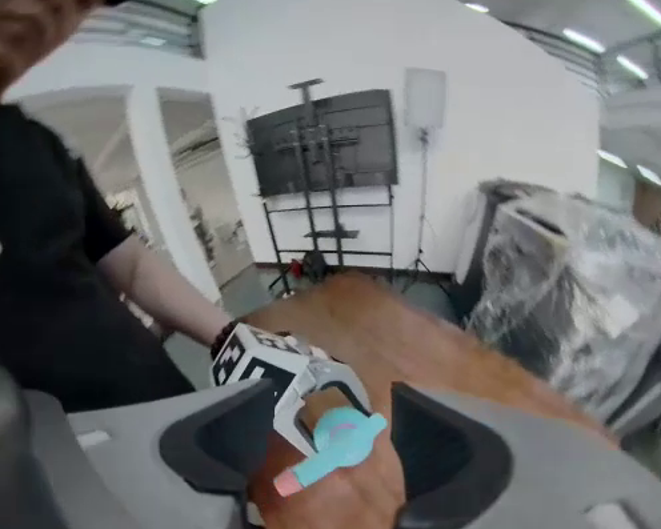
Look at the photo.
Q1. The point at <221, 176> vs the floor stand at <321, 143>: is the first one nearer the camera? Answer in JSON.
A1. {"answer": false}

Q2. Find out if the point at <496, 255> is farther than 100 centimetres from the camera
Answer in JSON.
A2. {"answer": false}

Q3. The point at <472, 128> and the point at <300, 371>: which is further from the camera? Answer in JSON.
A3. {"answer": "point at <472, 128>"}

